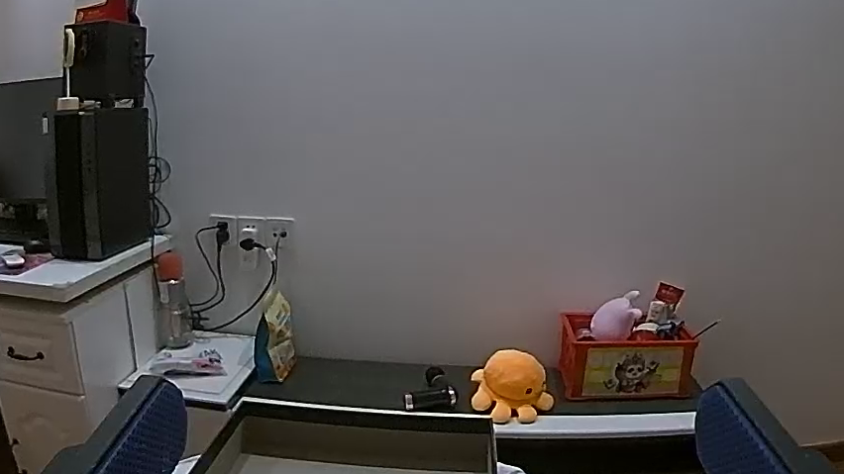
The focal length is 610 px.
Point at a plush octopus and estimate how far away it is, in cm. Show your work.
Position in the image: (514, 381)
Edges: (474, 388), (546, 385)
Span in pixels = √((546 − 474)² + (388 − 385)²) = 72 px
Real span ≈ 16.9 cm
Distance from the camera = focal length × real span ÷ span in pixels = 610 × 16.9 ÷ 72 = 143.2 cm
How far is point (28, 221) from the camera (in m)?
1.54
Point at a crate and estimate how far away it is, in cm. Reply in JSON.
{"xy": [628, 356], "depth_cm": 140.4}
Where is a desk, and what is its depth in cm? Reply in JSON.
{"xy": [47, 279], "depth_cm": 113.6}
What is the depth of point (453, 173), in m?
1.58
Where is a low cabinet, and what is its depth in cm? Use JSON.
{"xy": [370, 379], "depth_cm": 153.5}
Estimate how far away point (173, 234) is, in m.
1.64
